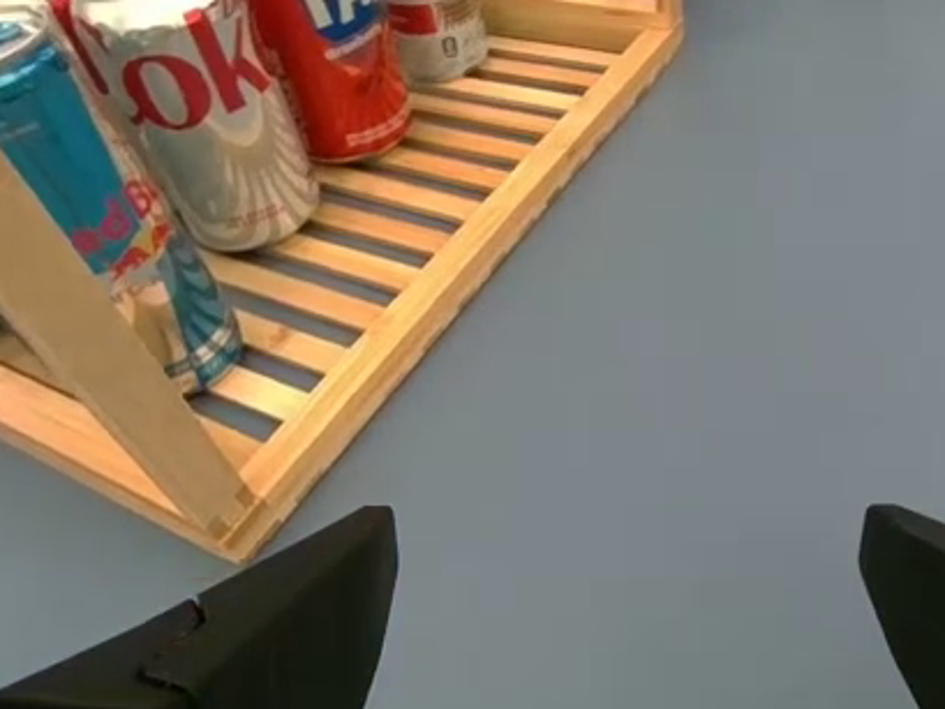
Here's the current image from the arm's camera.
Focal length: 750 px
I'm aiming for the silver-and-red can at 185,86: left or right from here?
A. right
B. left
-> B. left
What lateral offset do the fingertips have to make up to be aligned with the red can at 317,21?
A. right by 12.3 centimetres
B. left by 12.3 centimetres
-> B. left by 12.3 centimetres
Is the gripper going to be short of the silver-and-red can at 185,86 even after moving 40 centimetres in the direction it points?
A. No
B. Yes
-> A. No
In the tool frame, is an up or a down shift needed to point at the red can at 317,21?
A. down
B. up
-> B. up
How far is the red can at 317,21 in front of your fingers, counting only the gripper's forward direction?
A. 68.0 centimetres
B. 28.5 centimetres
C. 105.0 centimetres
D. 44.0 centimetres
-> B. 28.5 centimetres
